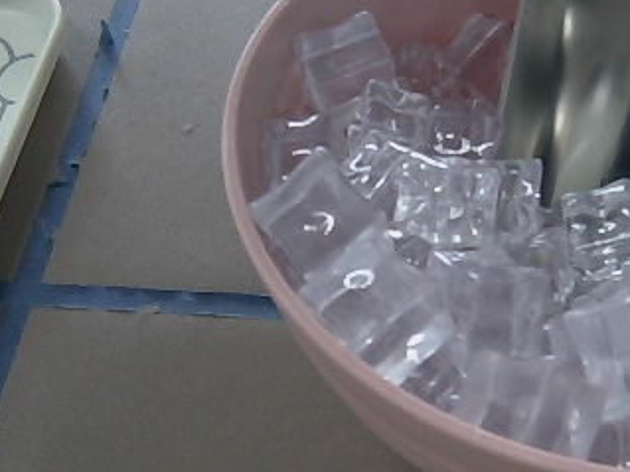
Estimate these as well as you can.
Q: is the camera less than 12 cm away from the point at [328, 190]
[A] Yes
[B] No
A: B
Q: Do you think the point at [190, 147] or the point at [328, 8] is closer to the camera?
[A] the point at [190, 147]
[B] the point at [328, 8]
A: B
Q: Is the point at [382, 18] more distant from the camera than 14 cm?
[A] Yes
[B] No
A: A
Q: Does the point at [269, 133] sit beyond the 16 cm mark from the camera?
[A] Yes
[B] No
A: A
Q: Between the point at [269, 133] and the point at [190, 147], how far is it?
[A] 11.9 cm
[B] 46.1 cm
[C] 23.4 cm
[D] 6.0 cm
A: A
